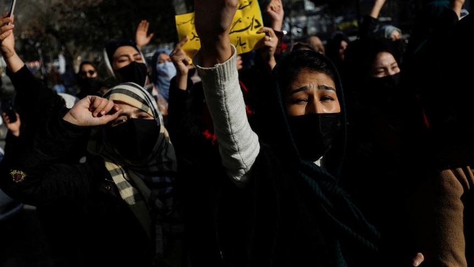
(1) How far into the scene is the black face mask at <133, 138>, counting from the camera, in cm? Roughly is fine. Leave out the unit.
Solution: 124
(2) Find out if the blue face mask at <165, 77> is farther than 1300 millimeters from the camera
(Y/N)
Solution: Y
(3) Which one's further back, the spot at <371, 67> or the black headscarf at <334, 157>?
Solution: spot at <371, 67>
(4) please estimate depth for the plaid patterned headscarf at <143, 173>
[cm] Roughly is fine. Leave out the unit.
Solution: 127
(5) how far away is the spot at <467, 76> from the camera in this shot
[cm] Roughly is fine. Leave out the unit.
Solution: 109
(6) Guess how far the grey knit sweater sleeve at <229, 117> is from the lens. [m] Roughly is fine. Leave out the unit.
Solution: 0.90
